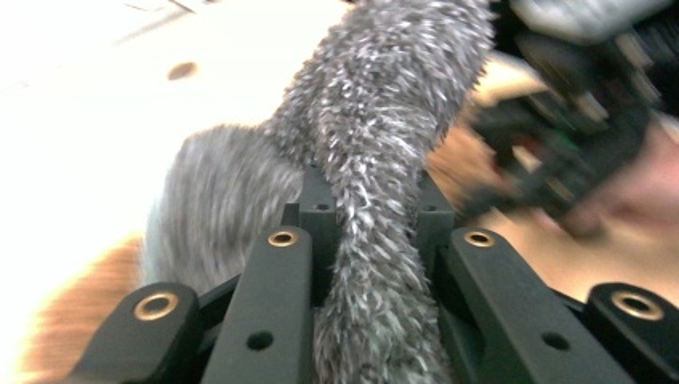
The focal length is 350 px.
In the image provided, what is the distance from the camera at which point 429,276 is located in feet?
0.280

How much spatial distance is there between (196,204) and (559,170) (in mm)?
161

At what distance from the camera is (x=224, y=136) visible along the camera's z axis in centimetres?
13.4

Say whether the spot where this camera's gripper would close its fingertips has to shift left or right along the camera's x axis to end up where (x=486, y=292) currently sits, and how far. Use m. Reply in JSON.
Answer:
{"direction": "right", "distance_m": 0.021}

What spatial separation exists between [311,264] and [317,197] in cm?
2.3

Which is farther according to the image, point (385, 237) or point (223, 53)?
point (223, 53)

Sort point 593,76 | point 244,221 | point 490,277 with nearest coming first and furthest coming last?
point 490,277
point 244,221
point 593,76

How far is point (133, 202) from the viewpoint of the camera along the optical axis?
288 mm

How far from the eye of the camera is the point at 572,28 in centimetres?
16.1

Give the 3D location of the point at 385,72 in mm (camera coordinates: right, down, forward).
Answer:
(13, -34, 99)

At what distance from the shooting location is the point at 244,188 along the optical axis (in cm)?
12.0

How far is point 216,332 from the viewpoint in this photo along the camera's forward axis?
0.067 meters

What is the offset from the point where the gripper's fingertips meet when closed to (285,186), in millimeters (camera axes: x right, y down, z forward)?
(-23, 3, 9)

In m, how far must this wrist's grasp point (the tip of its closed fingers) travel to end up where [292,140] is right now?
0.030

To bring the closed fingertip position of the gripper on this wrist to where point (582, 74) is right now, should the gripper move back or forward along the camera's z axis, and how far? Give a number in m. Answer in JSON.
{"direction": "forward", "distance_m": 0.052}

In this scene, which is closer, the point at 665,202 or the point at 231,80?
the point at 665,202

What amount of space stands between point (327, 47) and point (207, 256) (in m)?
0.080

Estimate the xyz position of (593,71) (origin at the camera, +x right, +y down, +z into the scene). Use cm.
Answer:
(11.9, -5.7, 16.1)

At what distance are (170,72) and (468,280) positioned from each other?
0.425 m

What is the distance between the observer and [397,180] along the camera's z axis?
0.087 metres

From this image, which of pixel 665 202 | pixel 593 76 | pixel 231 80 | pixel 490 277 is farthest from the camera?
pixel 231 80

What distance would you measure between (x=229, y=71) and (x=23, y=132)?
20.9 cm

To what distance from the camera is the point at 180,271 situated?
0.368ft

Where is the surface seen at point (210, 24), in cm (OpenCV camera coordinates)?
(-17.2, -22.3, 46.0)

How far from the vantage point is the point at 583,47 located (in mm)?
158

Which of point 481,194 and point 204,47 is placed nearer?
point 481,194

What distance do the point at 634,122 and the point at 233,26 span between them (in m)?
0.450
